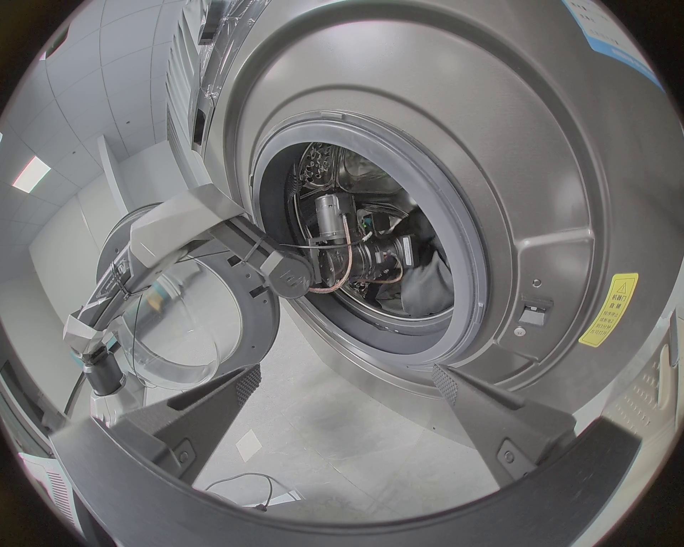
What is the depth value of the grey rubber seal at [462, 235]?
around 9.3 cm

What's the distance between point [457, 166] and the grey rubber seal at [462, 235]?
around 3.8 cm

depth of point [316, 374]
around 65.0 cm

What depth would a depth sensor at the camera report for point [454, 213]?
around 9.0 cm

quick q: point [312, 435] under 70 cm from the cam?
yep

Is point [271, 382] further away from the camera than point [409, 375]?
yep

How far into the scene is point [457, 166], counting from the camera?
around 7.6 cm

